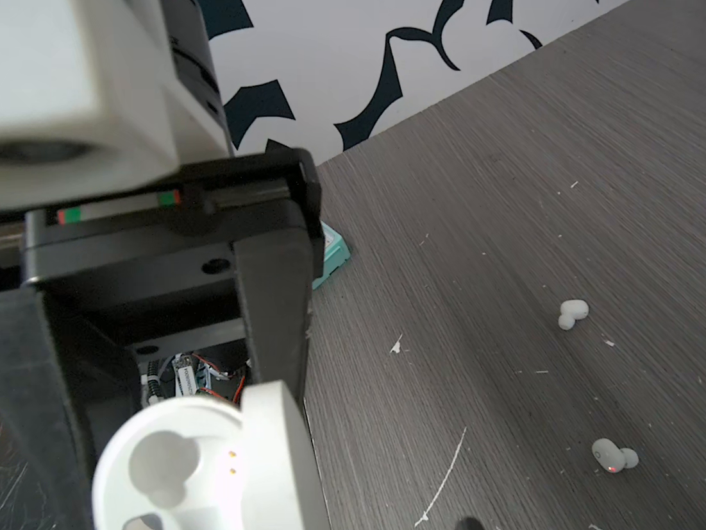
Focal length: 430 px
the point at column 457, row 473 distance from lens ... 31.4 centimetres
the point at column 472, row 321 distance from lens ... 39.1 centimetres
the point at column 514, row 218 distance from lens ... 44.8 centimetres
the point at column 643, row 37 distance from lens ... 55.6 centimetres
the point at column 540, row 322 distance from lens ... 36.6 centimetres
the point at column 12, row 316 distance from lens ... 10.2 centimetres
